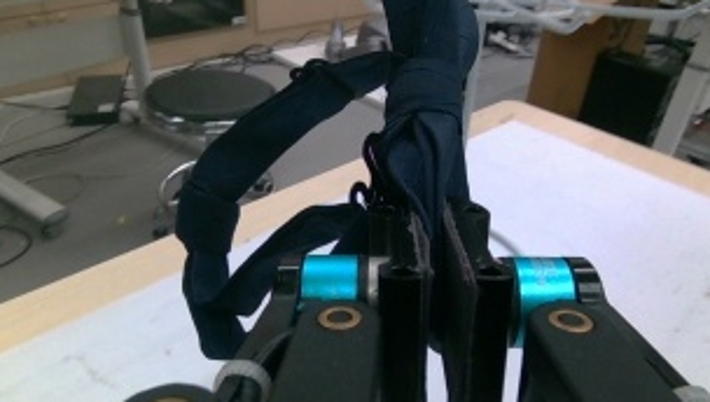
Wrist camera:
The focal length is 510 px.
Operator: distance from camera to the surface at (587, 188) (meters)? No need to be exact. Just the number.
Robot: 0.51
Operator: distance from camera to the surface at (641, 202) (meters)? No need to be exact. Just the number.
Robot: 0.49
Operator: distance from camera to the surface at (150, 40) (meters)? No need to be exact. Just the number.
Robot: 2.41
